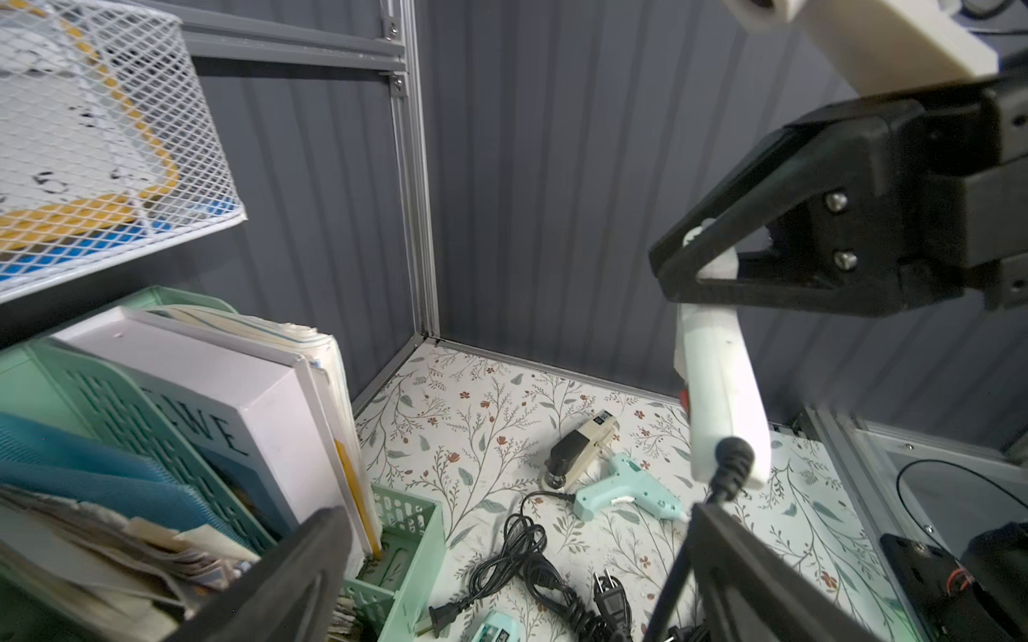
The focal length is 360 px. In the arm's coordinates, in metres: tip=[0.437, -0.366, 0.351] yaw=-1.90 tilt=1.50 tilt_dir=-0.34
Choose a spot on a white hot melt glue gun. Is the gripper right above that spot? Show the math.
White hot melt glue gun: at (723, 389)
Going straight down, the gripper lands: below the picture
Gap right in the picture ≈ 0.077 m
Gap up in the picture ≈ 0.044 m
Picture right, in the arm's axes = (cos(yaw), sin(yaw)) = (cos(-1.90), sin(-1.90)) = (-0.323, -0.946)
Picture up, in the arm's axes = (-sin(yaw), cos(yaw)) = (0.946, -0.323)
Move = gap right × picture right + gap up × picture up = 0.077 × (-0.323, -0.946) + 0.044 × (0.946, -0.323) = (0.017, -0.087) m
Goal = tip + move = (0.437, -0.366) + (0.017, -0.087) = (0.454, -0.453) m
Length of the move = √(0.017² + (-0.087)²) = 0.089 m
Lined up (within 0.02 m)? 0.089 ≥ 0.02, so no
